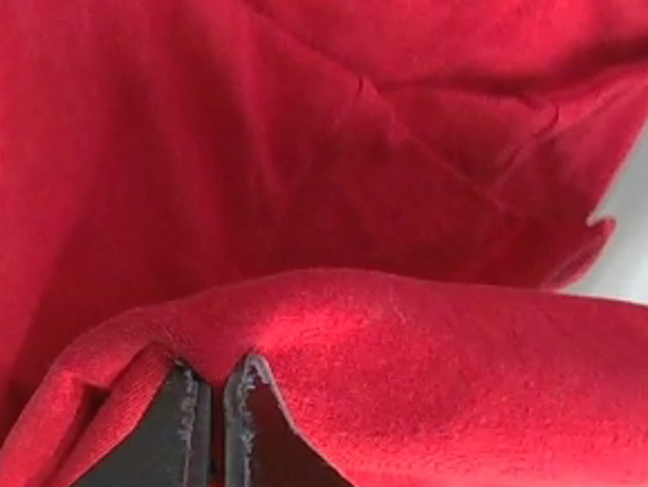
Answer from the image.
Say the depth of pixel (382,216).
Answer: Roughly 29.1 cm
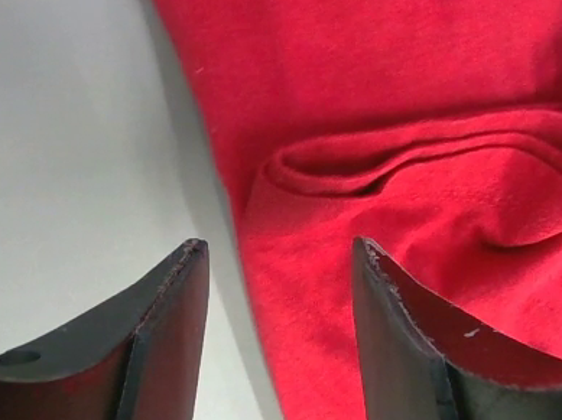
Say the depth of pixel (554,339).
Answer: Roughly 23.7 cm
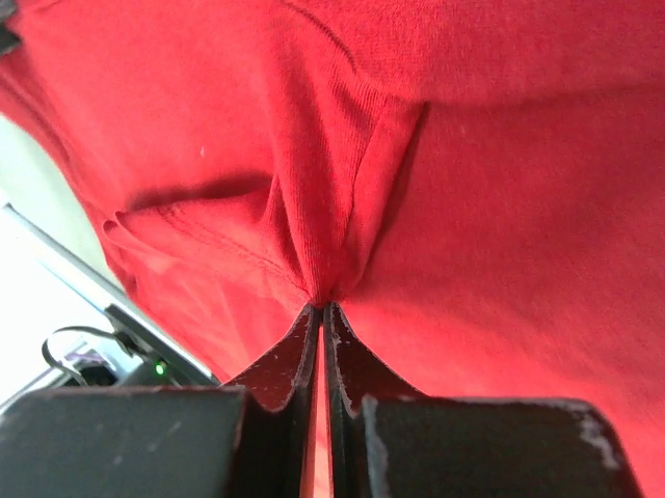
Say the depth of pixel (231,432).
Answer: Roughly 3.1 cm
